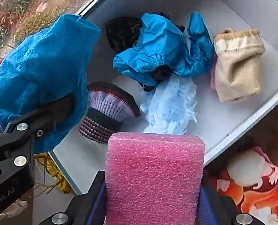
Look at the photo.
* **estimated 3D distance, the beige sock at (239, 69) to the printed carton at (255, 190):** 123 mm
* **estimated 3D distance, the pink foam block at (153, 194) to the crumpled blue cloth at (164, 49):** 161 mm
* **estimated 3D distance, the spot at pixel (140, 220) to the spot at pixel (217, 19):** 270 mm
